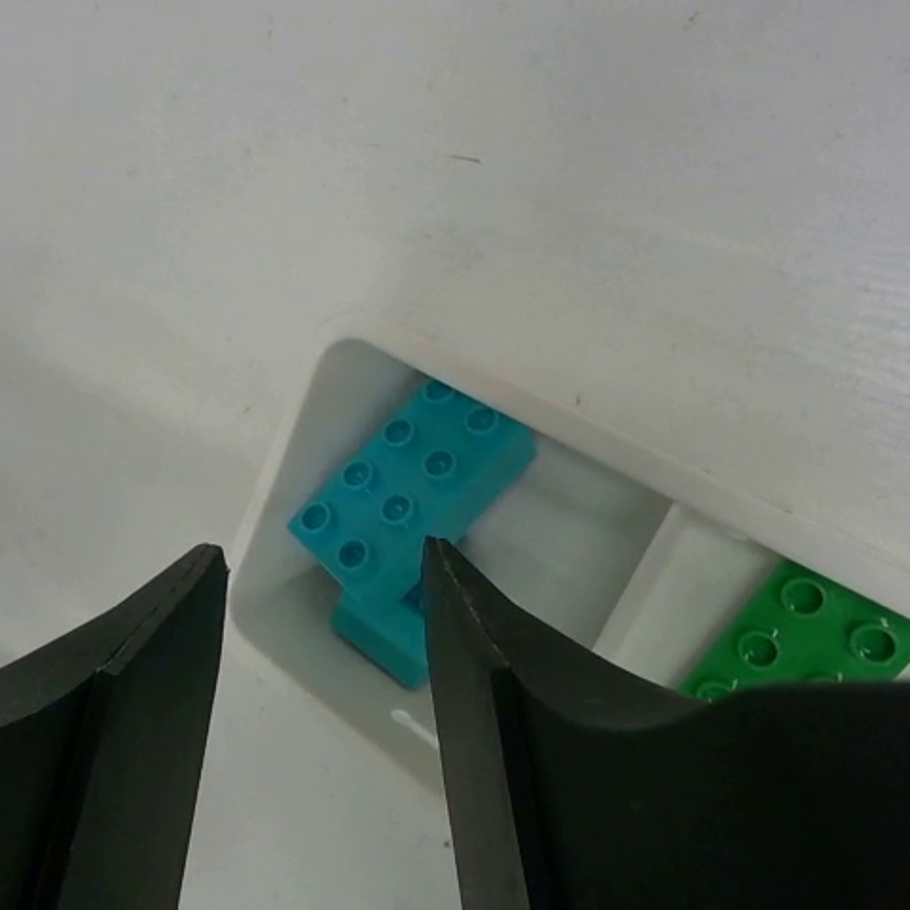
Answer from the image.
the dark green lego at (806, 630) side relative to gripper (left/right)	Right
